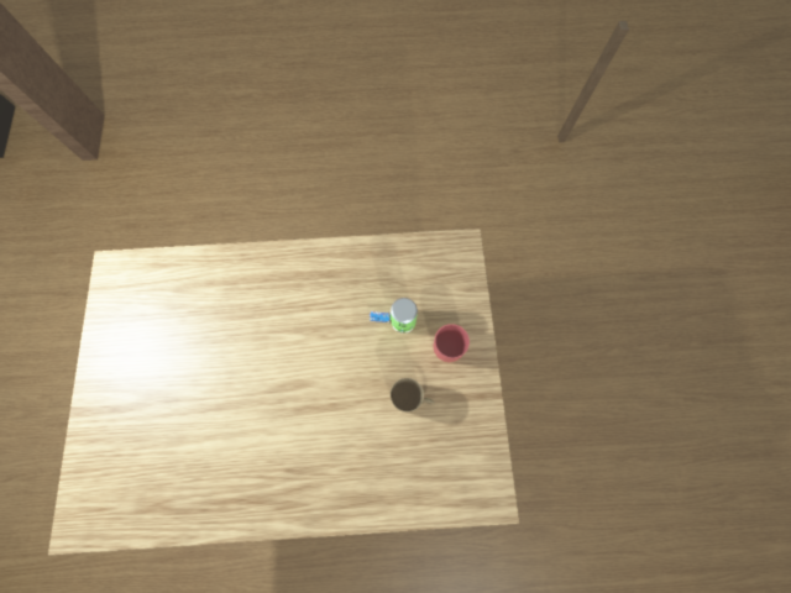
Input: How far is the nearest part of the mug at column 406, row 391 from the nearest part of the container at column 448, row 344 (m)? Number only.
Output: 0.090
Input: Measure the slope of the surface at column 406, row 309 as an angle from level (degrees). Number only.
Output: 0
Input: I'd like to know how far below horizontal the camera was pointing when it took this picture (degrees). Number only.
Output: 73
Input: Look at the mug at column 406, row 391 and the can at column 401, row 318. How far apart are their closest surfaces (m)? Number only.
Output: 0.128
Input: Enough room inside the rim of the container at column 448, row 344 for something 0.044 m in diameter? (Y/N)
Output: Y
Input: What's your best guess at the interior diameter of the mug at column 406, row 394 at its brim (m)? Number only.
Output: 0.080
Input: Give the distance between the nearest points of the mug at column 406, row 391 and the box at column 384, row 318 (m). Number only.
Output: 0.164
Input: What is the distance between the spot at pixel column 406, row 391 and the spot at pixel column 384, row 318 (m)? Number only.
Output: 0.200
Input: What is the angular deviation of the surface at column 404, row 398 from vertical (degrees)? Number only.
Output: 90
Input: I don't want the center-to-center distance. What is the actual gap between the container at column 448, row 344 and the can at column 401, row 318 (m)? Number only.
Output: 0.062
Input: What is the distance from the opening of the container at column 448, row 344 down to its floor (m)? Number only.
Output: 0.070
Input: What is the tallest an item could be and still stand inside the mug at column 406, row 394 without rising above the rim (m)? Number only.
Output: 0.074
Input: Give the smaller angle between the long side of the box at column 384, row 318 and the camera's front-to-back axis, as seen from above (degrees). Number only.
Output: 83
